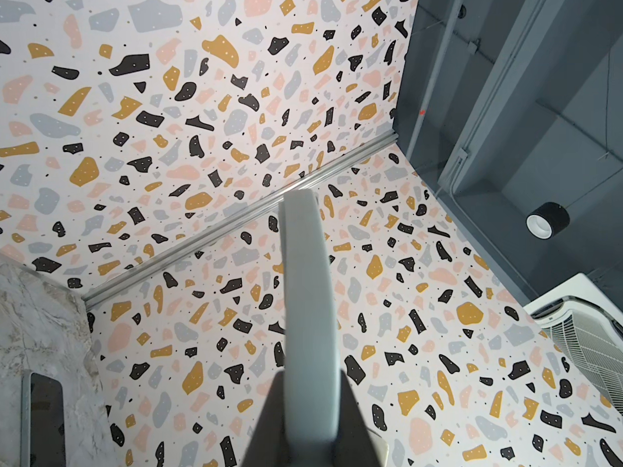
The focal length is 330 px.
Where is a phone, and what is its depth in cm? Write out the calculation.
Pixel: (42, 462)
Edge pixels: (22, 427), (63, 427)
Size in pixels = 63 - 22 = 41 px
Real size ≈ 5.9 cm
Distance from the camera = focal length * real size / size in pixels = 330 * 5.9 / 41 = 47.5 cm
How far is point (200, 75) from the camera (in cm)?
57.7
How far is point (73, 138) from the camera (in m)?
0.536
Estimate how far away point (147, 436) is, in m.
0.699
